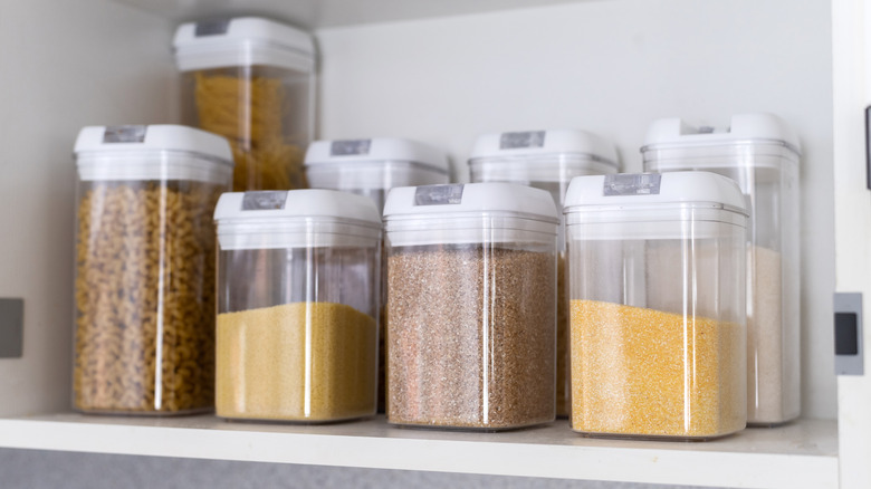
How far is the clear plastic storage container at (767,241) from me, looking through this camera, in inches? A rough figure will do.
38
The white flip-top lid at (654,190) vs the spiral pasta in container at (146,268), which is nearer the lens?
white flip-top lid
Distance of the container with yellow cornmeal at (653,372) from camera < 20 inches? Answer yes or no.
no
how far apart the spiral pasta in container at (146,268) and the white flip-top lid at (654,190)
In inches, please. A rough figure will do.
14
